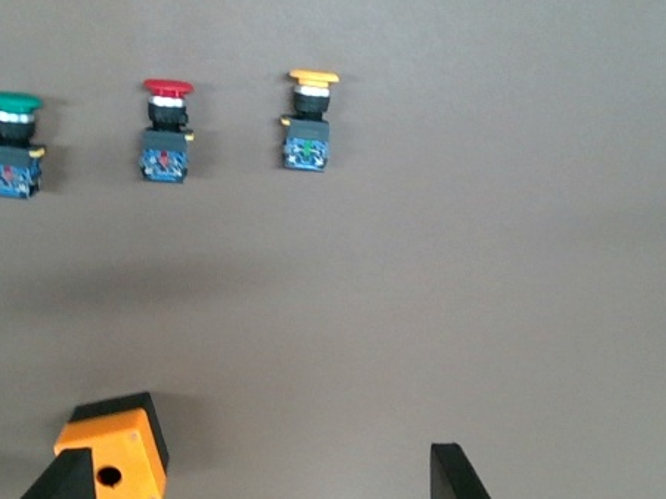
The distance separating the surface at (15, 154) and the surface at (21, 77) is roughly 6.3 centimeters.
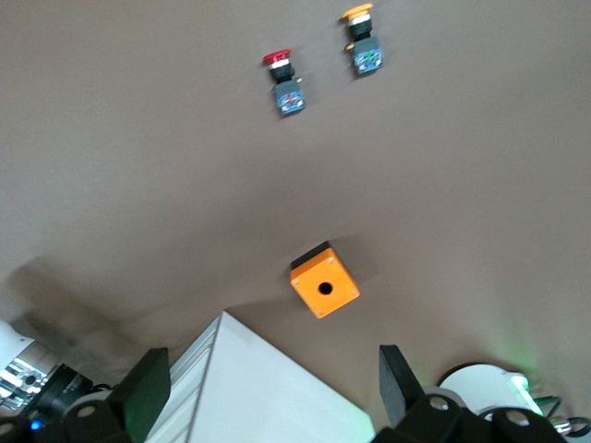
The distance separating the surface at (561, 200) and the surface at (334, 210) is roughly 35.4 centimeters.
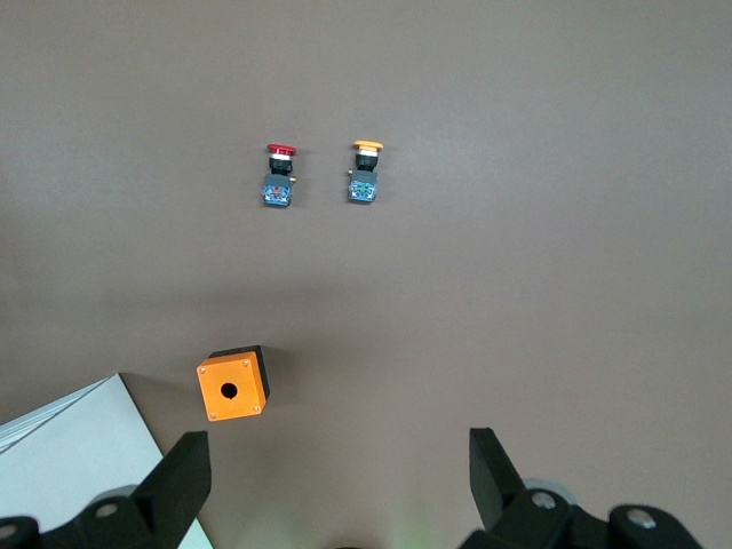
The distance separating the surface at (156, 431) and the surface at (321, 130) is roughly 49.6 centimeters.
